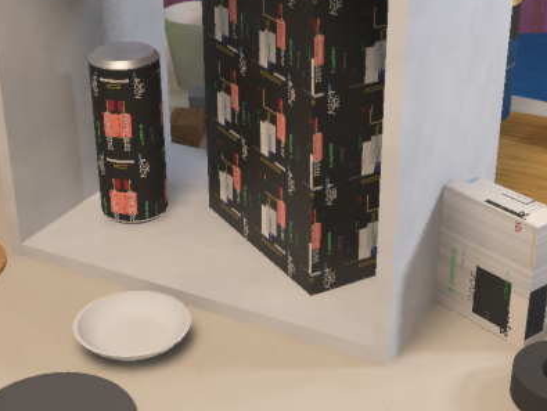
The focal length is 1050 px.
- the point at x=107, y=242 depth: 78.7 cm
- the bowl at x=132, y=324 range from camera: 70.3 cm
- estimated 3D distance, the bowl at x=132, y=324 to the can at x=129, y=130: 15.3 cm
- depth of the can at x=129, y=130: 77.2 cm
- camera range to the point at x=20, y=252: 79.0 cm
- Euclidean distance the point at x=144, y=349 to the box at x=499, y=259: 23.4 cm
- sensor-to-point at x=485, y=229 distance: 67.6 cm
